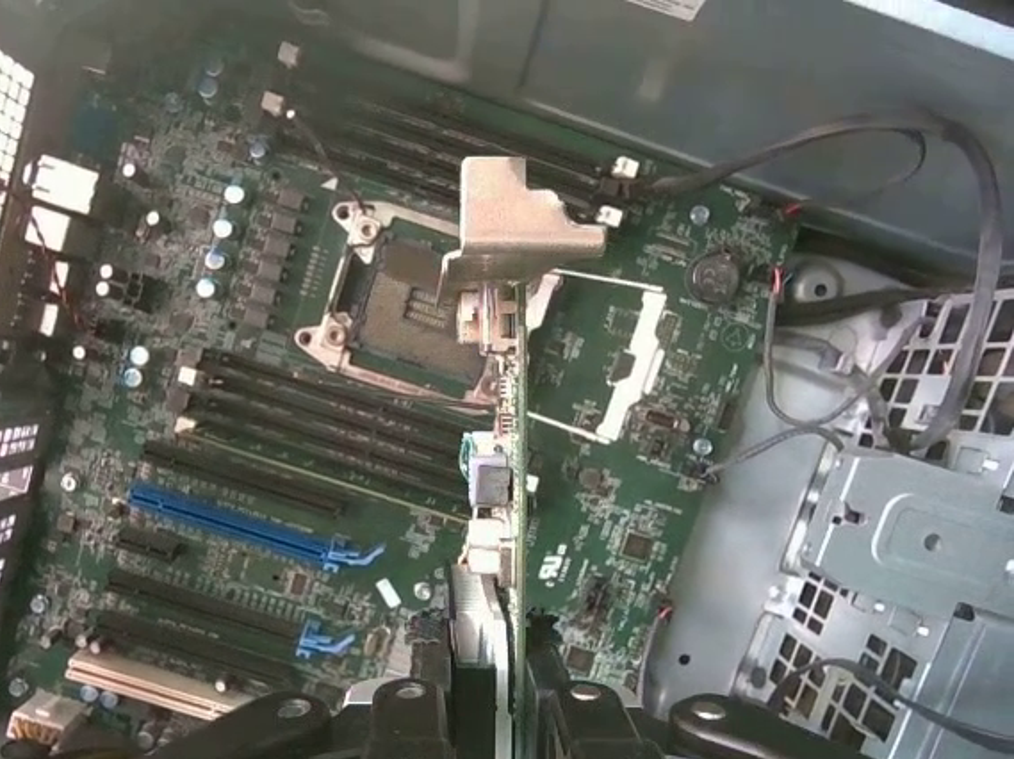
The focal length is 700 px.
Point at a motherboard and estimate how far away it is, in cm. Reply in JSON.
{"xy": [278, 392], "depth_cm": 30.4}
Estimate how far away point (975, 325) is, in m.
0.228
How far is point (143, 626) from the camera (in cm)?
31.6
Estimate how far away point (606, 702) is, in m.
0.108
